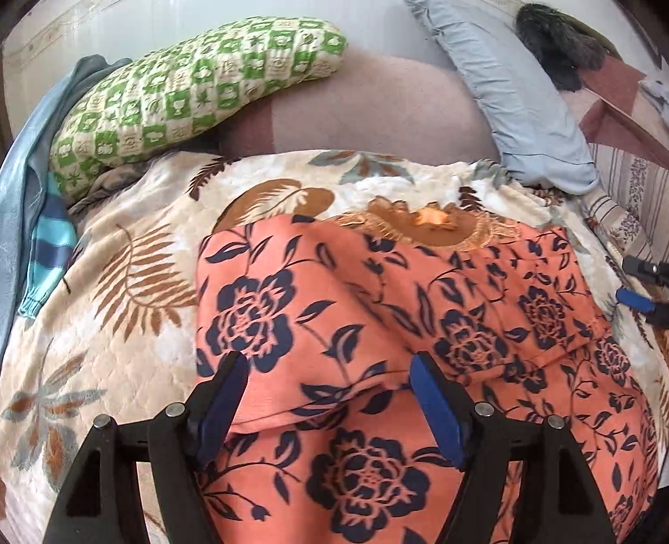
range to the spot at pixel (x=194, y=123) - 31.5 cm
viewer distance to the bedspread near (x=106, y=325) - 18.2 cm
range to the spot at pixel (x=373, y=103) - 41.0 cm
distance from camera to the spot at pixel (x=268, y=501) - 10.9 cm
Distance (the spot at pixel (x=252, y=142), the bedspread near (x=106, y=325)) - 36.4 cm
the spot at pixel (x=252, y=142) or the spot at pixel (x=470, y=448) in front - The spot at pixel (x=470, y=448)
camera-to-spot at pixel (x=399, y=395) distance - 16.9 cm
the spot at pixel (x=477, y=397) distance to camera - 16.9 cm
